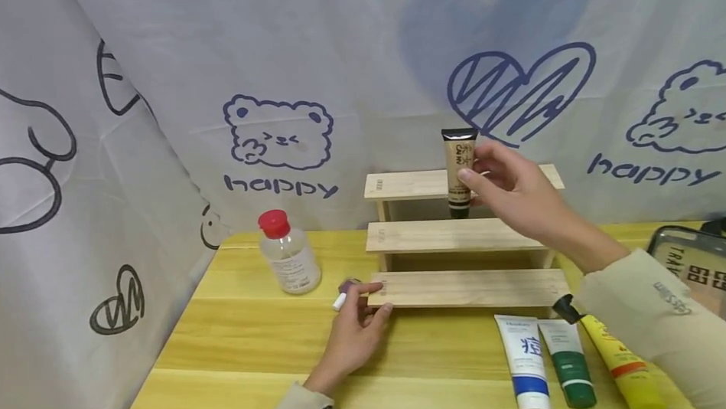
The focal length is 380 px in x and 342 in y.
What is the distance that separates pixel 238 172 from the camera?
69.4cm

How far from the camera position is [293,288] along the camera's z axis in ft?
2.149

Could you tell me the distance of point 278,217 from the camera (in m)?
0.588

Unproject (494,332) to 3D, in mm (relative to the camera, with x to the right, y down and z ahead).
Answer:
(196, 211, 563)

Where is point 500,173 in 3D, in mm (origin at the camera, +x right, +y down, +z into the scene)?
(157, -39, 436)

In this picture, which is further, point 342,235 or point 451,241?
point 342,235

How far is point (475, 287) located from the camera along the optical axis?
57.6 cm

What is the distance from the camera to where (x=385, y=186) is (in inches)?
24.19

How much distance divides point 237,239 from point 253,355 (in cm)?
31.8

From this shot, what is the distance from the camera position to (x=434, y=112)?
557mm

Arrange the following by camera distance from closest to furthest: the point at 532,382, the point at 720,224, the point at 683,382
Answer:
the point at 683,382, the point at 532,382, the point at 720,224

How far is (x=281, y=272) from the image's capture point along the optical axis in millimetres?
622

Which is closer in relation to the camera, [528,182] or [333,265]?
[528,182]

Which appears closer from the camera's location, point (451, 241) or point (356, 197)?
point (451, 241)

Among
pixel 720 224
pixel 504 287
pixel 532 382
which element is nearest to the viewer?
pixel 532 382

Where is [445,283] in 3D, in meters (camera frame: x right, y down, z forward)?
(0.128, 0.137, 0.592)

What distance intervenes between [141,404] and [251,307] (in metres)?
0.206

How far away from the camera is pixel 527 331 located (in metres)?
0.541

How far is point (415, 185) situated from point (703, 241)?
0.498m

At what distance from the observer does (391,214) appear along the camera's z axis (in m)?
0.706

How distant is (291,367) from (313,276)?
165mm

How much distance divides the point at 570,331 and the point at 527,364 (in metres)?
0.097

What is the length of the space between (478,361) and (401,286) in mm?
161
